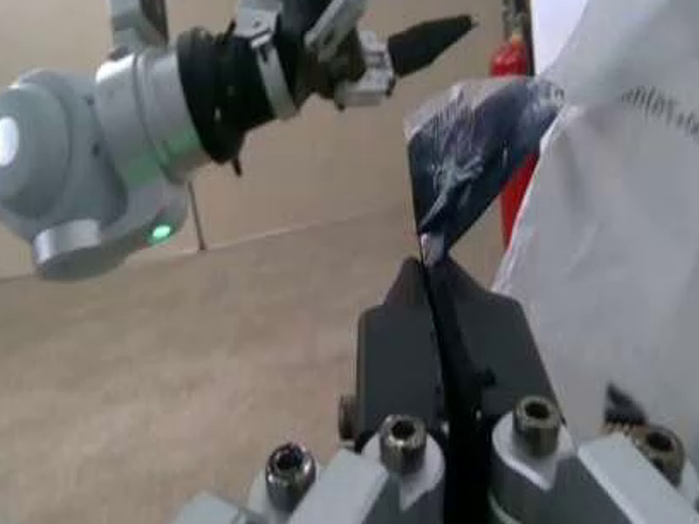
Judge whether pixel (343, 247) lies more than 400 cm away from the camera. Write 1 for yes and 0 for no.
0

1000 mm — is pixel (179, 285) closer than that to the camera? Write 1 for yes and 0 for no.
0

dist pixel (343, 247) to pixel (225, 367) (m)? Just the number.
0.745

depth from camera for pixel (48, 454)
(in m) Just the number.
1.121

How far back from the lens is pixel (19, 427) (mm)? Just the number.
1271

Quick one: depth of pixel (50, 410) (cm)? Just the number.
130.8

